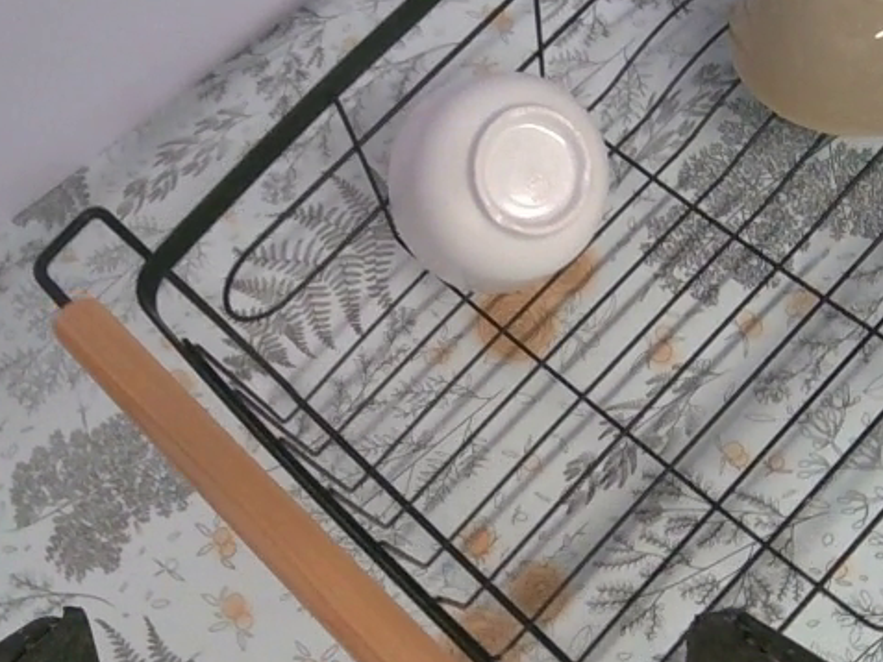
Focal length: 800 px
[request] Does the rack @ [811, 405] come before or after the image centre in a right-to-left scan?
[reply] before
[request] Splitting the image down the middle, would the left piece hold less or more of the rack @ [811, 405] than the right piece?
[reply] less
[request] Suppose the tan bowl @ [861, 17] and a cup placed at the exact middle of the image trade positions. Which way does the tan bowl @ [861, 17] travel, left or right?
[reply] left
